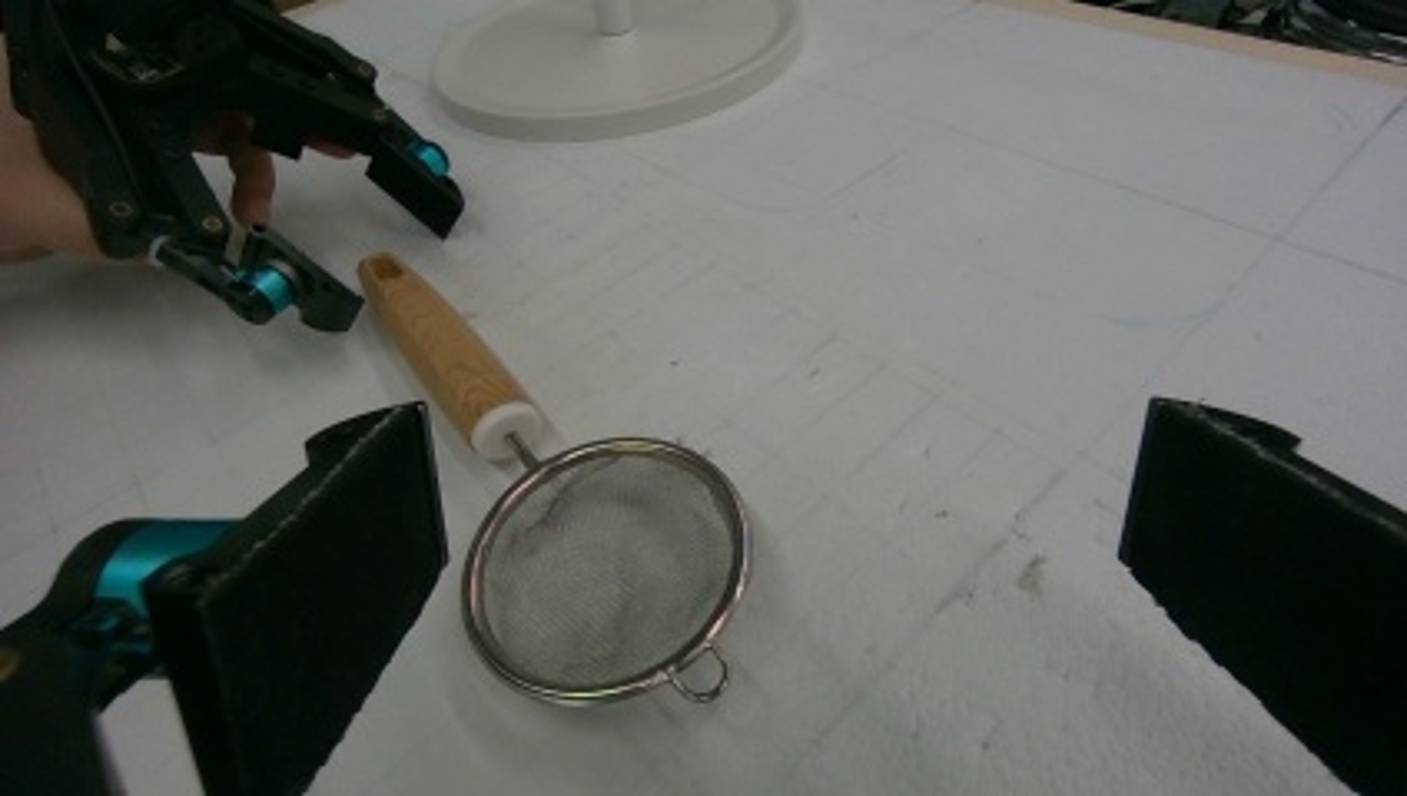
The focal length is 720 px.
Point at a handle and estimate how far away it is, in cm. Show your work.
Position in the image: (482, 396)
Endpoints: (419, 375), (473, 332)
Size in pixels = √((473 - 419)² + (375 - 332)²) = 69 px
True size ≈ 2.1 cm
Distance = focal length · true size / size in pixels = 720 · 2.1 / 69 = 21.9 cm
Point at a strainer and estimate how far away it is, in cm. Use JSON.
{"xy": [608, 565], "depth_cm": 18.3}
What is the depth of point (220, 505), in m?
0.213
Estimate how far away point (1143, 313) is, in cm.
22.0
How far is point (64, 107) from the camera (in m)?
0.208
